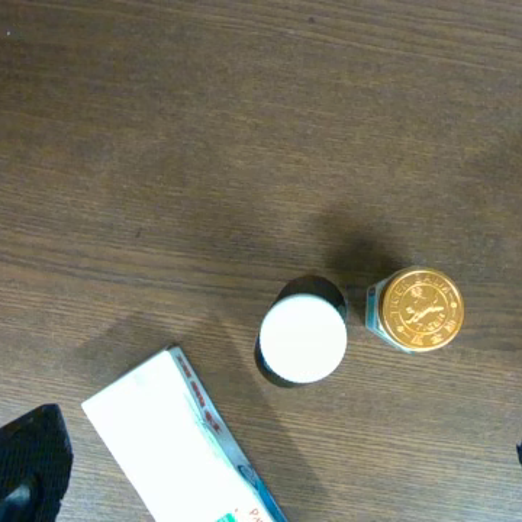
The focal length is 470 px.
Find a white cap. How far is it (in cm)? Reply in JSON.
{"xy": [303, 328], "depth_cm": 16.1}
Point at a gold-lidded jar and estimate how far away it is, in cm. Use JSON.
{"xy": [416, 311], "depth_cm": 21.9}
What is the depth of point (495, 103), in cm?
28.7
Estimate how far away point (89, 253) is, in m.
0.27
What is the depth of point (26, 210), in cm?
27.6
